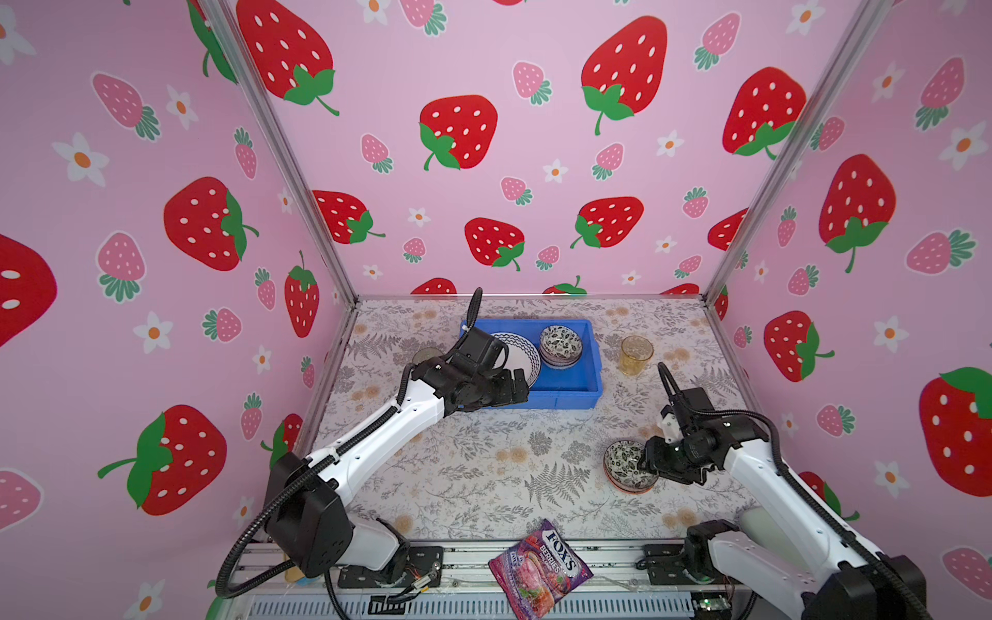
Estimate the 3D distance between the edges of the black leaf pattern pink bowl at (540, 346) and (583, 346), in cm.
11.8
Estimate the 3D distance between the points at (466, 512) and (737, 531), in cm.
52.1
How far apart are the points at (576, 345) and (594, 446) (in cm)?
26.5
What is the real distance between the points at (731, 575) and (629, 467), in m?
0.280
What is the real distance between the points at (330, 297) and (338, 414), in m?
0.390
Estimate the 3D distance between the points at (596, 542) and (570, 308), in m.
0.675
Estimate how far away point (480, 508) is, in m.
0.831
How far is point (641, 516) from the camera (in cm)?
82.1
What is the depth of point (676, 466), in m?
0.703
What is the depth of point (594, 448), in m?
0.918
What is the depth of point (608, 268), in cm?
119.5
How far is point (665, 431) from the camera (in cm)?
76.8
